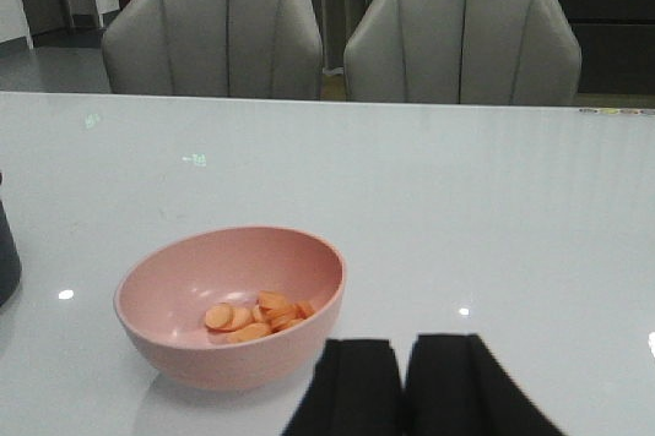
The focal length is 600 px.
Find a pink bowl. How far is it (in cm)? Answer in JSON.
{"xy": [167, 292], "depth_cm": 39.4}
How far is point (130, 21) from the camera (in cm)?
129.8
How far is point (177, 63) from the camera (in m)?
1.369
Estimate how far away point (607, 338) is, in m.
0.408
